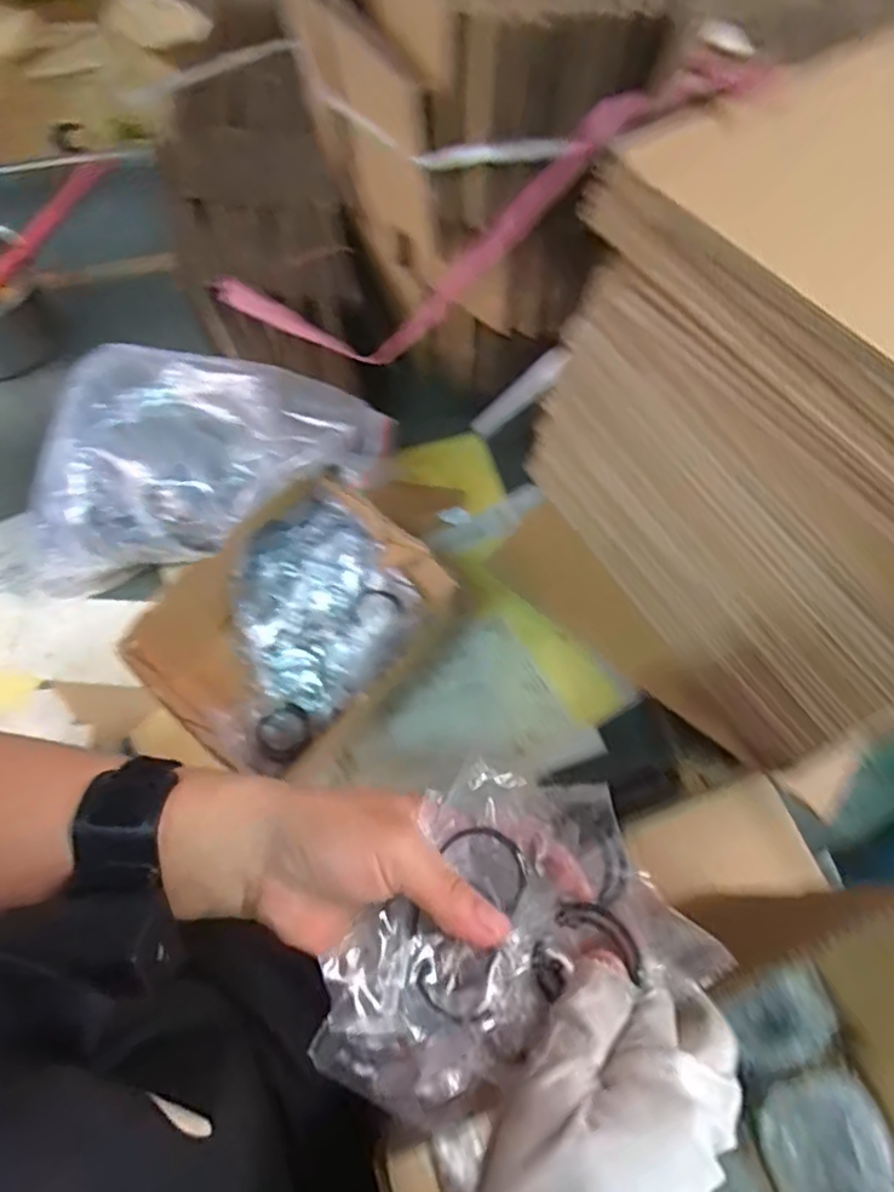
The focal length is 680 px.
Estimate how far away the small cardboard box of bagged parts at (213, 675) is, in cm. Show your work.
Opposite edges: (132, 748), (446, 488)
Physical span ≈ 32.3 cm
Span in pixels = √((446 - 132)² + (748 - 488)²) = 408 px
Distance from the camera = focal length × physical span / span in pixels = 680 × 32.3 / 408 = 53.8 cm
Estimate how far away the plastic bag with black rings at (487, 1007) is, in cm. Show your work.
Opposite edges: (312, 1061), (627, 852)
Physical span ≈ 15.4 cm
Span in pixels = √((627 - 312)² + (1061 - 852)²) = 378 px
Distance from the camera = focal length × physical span / span in pixels = 680 × 15.4 / 378 = 27.7 cm
